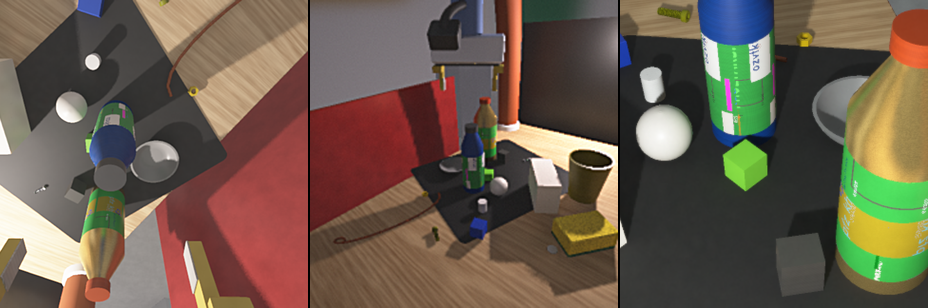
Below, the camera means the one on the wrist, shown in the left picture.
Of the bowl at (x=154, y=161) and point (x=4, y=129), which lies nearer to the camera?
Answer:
point (x=4, y=129)
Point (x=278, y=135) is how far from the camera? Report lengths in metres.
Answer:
0.752 metres
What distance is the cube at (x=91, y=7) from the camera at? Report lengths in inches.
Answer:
10.0 inches
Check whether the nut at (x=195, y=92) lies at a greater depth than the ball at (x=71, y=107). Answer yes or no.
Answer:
yes
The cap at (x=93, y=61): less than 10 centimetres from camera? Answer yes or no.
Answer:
no
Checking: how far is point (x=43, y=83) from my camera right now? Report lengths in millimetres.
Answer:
312 millimetres
